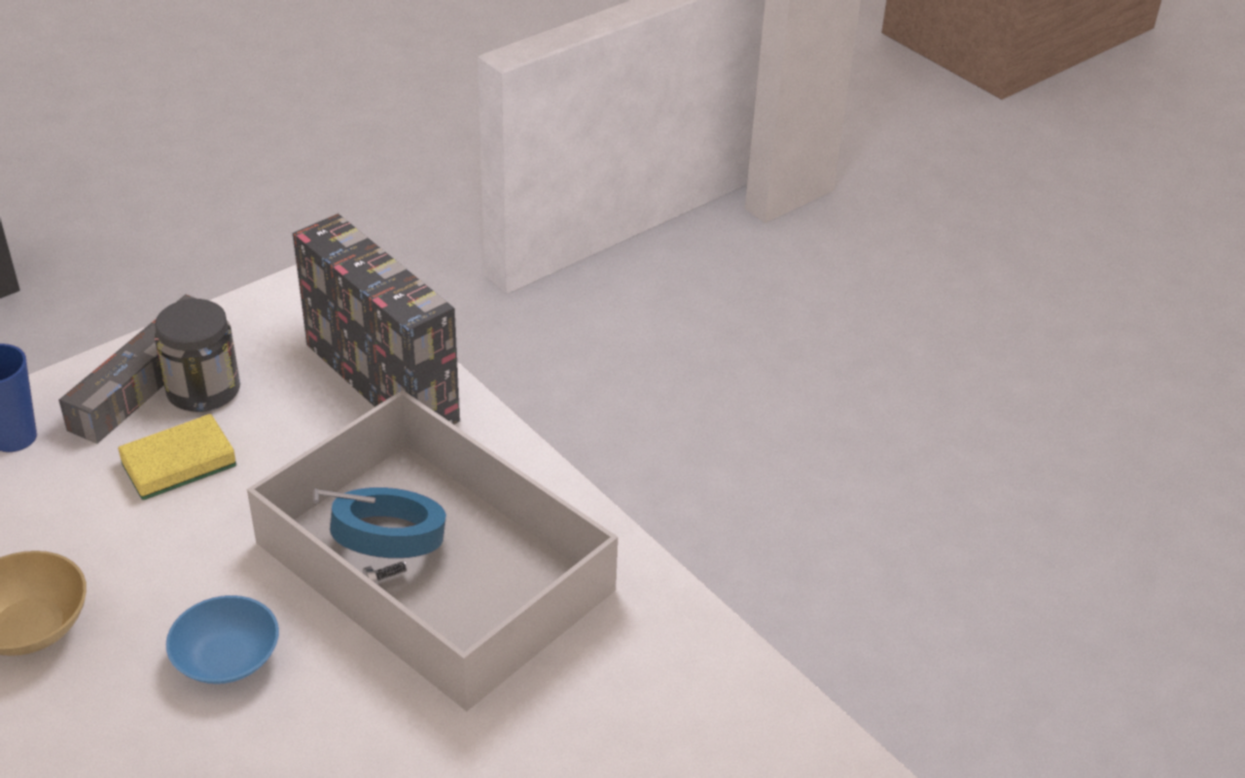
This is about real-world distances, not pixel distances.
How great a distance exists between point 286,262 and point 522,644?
161.8cm

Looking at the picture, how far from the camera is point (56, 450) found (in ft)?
5.514

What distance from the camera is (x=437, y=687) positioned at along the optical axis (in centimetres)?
146.3

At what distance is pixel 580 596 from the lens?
1508mm

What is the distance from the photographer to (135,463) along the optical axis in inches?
64.40

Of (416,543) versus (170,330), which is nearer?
(416,543)

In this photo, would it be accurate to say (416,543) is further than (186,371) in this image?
No

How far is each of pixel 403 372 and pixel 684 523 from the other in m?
0.900

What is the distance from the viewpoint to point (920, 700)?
2.221 m

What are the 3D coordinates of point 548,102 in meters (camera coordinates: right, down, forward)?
(-0.124, -0.477, 2.677)

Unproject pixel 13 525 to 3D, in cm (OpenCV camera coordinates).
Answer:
(-60.6, 13.6, 159.9)

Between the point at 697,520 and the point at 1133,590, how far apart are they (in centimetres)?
65.5

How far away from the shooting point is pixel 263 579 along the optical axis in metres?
1.556

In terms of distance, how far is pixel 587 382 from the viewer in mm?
2701

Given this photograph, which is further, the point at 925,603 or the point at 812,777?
the point at 925,603

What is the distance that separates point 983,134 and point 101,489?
2.206 metres

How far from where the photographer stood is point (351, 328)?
1.703 metres
